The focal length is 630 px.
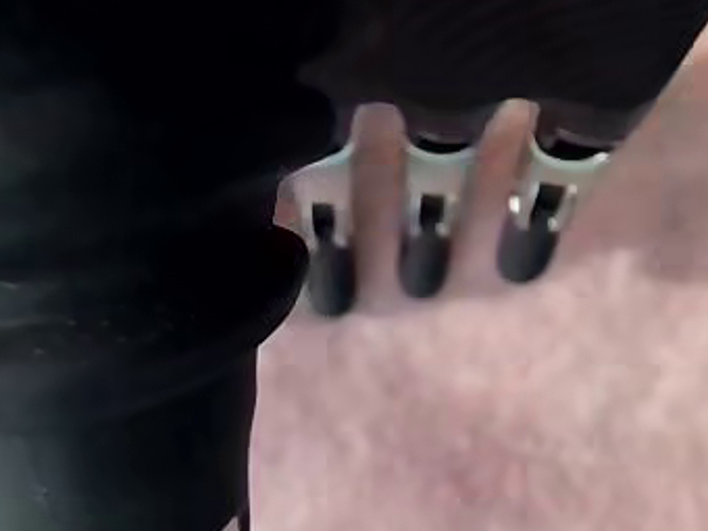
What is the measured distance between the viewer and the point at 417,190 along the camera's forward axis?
5.40 inches

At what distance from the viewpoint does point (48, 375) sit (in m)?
0.054

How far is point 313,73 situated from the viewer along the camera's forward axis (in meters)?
0.074

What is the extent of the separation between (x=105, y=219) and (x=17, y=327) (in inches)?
0.50

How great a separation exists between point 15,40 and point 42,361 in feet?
0.082

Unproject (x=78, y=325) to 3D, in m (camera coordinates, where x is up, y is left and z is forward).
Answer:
(-0.005, 0.024, 0.056)

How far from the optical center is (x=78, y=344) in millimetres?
56

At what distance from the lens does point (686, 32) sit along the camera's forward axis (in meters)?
0.085

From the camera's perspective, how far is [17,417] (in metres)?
0.054

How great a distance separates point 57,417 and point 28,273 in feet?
0.041

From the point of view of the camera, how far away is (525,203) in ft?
0.482

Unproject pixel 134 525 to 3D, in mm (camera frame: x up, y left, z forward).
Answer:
(-24, 20, 57)

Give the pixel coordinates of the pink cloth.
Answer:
[602, 438]

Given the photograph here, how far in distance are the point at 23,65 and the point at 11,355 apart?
0.077ft

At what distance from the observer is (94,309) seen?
0.056m
